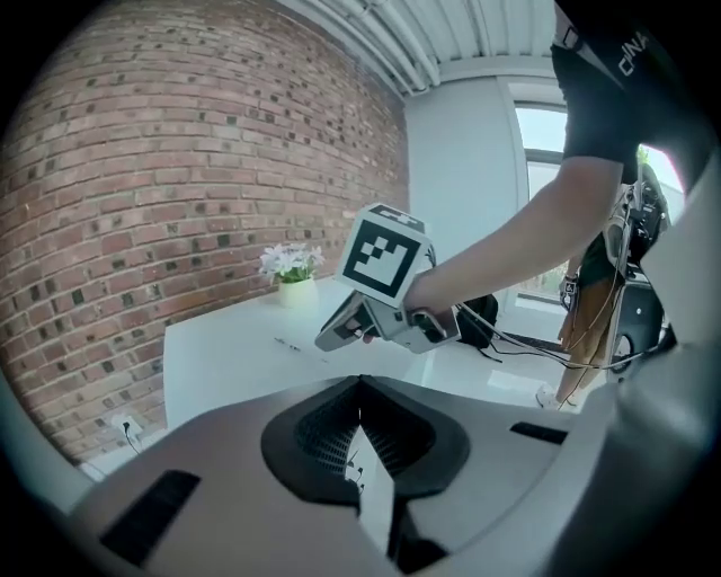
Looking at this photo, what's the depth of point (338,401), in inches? 3.2 inches
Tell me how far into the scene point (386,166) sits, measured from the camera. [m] 1.277 metres
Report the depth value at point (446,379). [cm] 110.1 centimetres
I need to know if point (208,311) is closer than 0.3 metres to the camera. no
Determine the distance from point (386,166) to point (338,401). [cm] 166.6 centimetres
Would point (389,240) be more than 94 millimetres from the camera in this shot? yes
